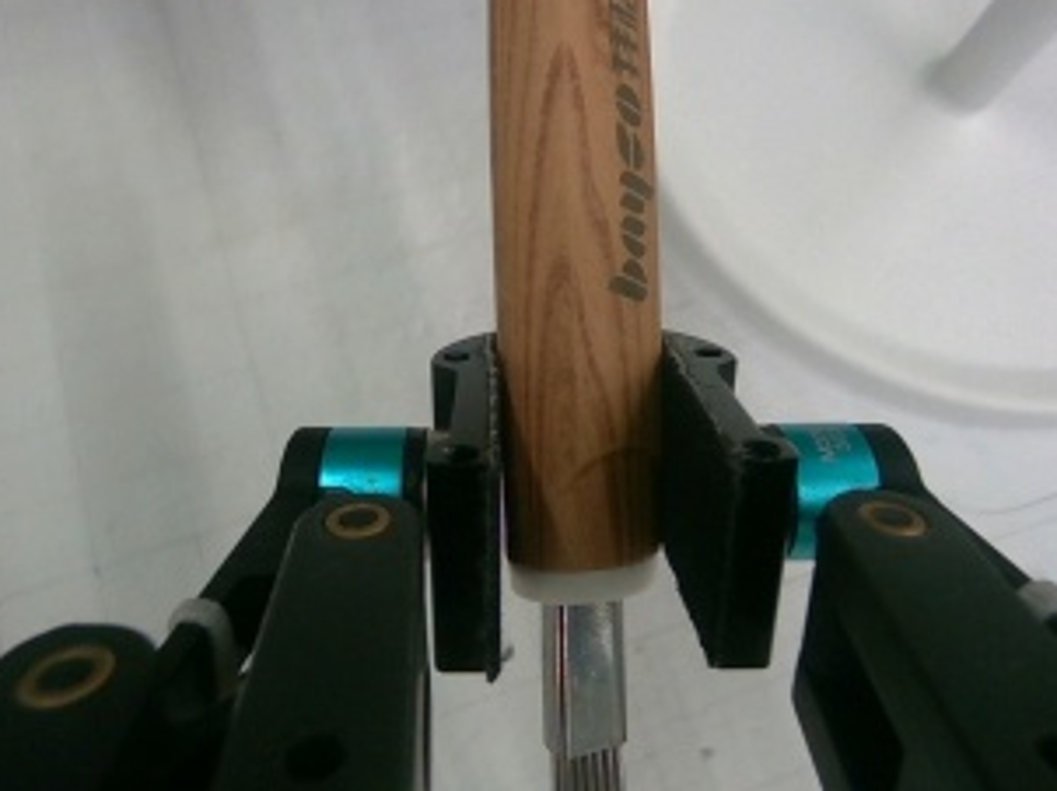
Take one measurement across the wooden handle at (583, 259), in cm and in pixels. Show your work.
Physical size ≈ 1.9 cm
Edge pixels: (499, 262), (656, 257)
Size in pixels = √((656 − 499)² + (262 − 257)²) = 157 px
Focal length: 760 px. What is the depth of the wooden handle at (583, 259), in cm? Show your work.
Distance = focal length × physical size / size in pixels = 760 × 1.9 / 157 = 9.2 cm
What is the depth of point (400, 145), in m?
0.227
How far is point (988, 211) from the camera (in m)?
0.218
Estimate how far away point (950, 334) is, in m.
0.203
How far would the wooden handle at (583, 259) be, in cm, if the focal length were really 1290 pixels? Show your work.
Distance = focal length × physical size / size in pixels = 1290 × 1.9 / 157 = 15.6 cm
